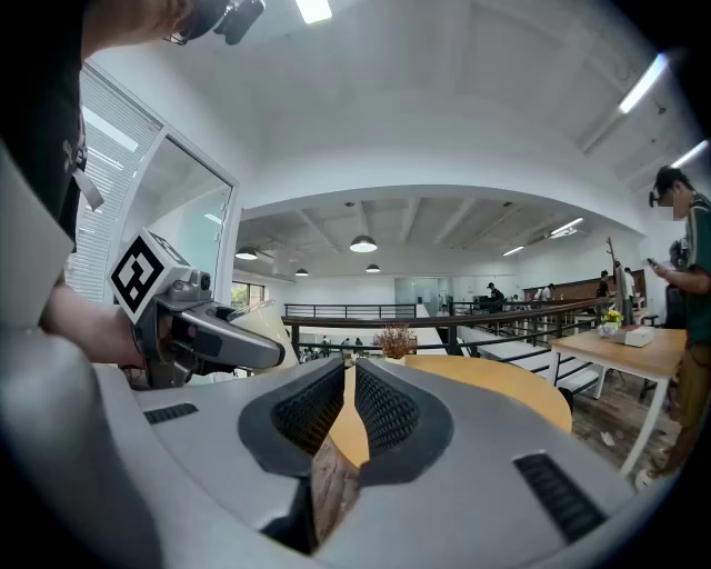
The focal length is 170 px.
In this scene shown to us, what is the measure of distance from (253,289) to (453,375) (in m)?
6.814

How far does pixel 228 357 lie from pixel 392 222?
219.56 inches

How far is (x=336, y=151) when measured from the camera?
5.272 feet

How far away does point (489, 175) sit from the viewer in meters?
1.296

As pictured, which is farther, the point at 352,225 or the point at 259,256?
the point at 352,225

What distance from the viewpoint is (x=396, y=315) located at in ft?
20.714

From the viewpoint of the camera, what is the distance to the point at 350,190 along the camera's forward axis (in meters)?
1.510

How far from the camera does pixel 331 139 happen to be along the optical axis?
164.8 centimetres

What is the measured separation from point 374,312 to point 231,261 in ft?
17.873

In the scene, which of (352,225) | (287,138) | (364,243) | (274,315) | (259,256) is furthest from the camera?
(352,225)

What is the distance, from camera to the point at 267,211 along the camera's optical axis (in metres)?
1.769

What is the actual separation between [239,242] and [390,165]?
526.5 cm

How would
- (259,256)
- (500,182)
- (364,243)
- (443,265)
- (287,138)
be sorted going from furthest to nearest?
(443,265) > (259,256) > (364,243) > (287,138) > (500,182)

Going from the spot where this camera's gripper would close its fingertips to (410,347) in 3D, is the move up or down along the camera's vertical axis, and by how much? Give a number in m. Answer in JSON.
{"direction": "down", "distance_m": 0.302}

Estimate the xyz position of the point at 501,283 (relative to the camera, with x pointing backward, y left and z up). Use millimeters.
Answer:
(-5582, -6001, -190)

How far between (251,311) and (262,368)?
0.054 m

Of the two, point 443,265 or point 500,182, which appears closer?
point 500,182

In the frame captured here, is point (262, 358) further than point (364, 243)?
No

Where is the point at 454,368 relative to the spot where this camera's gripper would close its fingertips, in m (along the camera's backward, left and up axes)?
(-0.697, -0.575, -0.450)

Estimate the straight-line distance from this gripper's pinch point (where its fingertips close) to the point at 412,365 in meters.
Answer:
1.006

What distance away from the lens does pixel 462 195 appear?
57.23 inches

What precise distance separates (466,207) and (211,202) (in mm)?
5308

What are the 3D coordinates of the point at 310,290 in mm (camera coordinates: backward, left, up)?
(-6730, 1788, -461)

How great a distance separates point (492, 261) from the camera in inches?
226.29

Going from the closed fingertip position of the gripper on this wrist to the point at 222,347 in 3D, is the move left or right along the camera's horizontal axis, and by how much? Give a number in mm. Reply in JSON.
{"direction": "left", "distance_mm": 97}

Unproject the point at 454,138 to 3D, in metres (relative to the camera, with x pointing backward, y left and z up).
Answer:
(-1.421, -1.154, 1.618)

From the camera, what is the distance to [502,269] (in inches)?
220.19
